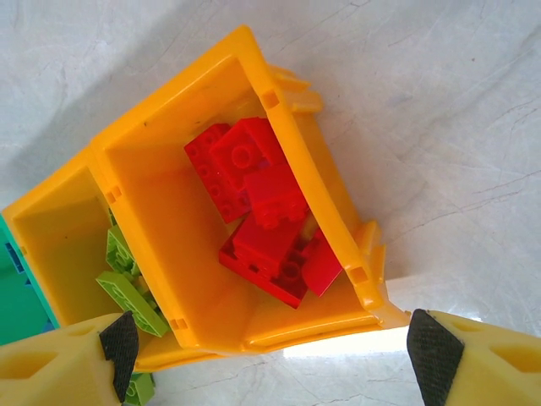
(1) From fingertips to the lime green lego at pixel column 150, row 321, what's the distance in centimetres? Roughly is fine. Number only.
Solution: 20
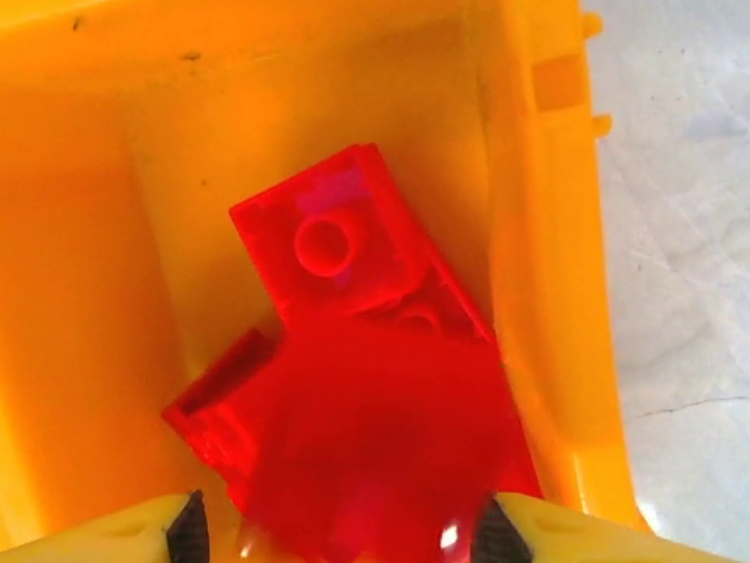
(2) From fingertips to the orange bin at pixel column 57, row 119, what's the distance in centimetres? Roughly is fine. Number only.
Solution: 11
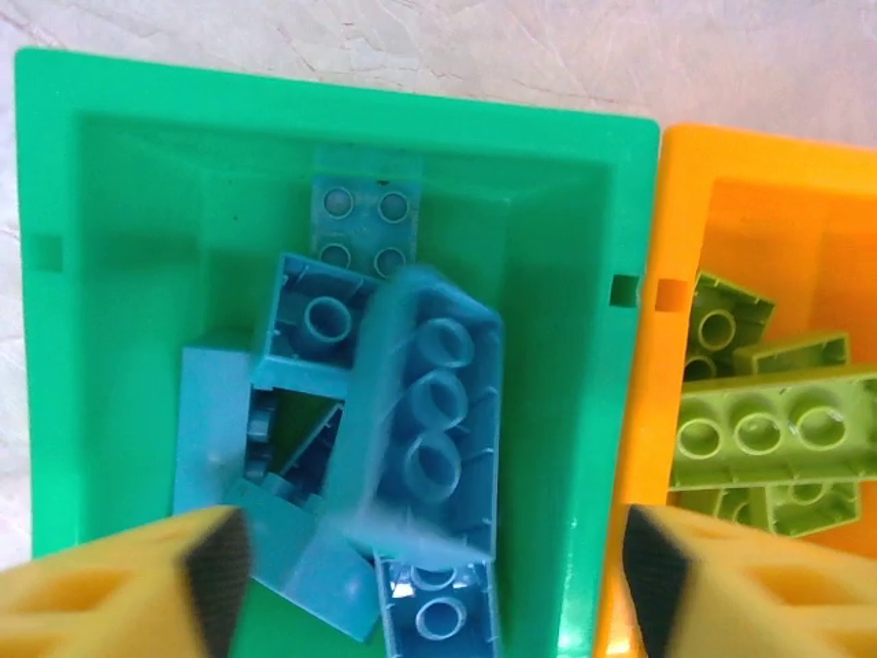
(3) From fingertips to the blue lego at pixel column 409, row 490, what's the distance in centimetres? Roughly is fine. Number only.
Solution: 3
